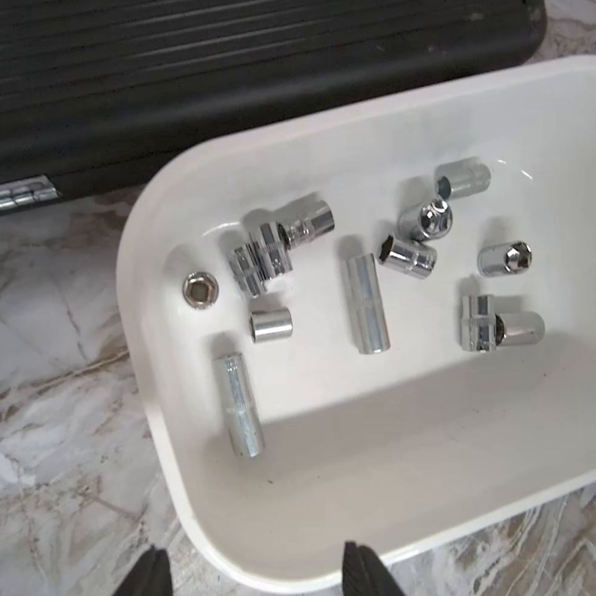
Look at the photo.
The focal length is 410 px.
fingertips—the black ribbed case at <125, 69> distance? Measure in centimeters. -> 15.2cm
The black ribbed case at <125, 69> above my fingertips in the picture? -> yes
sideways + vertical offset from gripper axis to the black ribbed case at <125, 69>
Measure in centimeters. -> left: 4.6cm / up: 10.1cm
